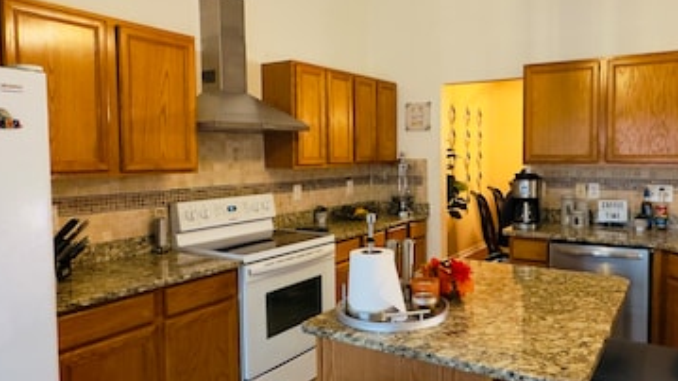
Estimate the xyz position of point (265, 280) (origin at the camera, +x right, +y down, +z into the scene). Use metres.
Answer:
(-0.40, 0.52, 2.98)

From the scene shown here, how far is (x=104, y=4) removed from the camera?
9.84ft

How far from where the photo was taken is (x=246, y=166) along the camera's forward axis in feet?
12.3

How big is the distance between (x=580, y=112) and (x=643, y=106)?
42cm

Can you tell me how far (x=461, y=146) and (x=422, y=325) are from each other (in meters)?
4.10

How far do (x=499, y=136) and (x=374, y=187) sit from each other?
91.4 inches

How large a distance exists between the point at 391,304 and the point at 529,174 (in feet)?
8.44

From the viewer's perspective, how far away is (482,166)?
599cm

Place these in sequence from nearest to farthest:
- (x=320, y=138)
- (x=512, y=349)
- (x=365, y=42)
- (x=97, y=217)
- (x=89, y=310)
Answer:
(x=512, y=349) < (x=89, y=310) < (x=97, y=217) < (x=320, y=138) < (x=365, y=42)

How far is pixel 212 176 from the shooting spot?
139 inches

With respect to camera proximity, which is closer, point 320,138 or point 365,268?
point 365,268

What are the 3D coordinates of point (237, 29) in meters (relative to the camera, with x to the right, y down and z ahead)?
(-0.66, -1.10, 3.48)

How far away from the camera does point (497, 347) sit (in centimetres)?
138

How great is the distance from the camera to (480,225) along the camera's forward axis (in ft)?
20.2

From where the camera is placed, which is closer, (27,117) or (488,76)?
(27,117)

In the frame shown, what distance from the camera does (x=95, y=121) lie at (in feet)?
8.58

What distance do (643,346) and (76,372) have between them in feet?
7.62

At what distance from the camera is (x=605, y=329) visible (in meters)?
1.50

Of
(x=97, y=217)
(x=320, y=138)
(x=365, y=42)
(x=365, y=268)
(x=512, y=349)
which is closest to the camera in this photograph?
(x=512, y=349)

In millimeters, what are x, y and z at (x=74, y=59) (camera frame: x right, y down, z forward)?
(-1211, -620, 2525)

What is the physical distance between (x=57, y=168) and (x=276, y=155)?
1.58 meters

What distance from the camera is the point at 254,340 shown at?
294 cm

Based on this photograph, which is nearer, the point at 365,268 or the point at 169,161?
the point at 365,268
